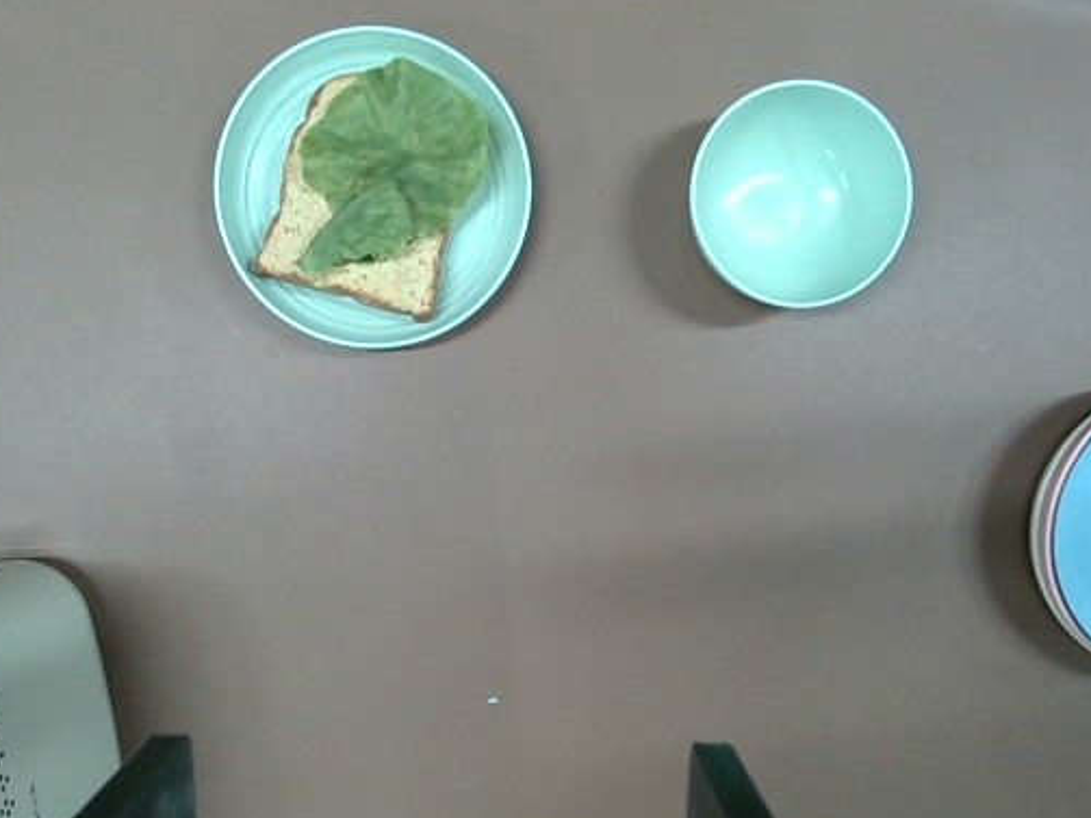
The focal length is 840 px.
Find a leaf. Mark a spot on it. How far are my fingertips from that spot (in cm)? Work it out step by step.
Where the fingertips would meet: pixel (442, 789), depth ≈ 16.4 cm
Leaf: pixel (393, 152), depth ≈ 52.0 cm
Ahead = object depth − fingertip depth = 52.0 − 16.4 = 35.6 cm
Right of the fingertips ≈ -5.2 cm
Down from the fingertips ≈ -26.0 cm
Distance = √(ahead² + right² + down²) = √(35.6² + (-5.2)² + (-26.0)²) = 44.4 cm
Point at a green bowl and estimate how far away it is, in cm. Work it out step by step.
Pixel: (803, 170)
Edges: (801, 81), (801, 307)
Span in pixels = 307 − 81 = 226 px
Actual span ≈ 13.4 cm
Depth = focal length × actual span / span in pixels = 840 × 13.4 / 226 = 49.8 cm
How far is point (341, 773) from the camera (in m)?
0.577
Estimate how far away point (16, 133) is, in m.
0.544
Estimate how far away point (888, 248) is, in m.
0.515
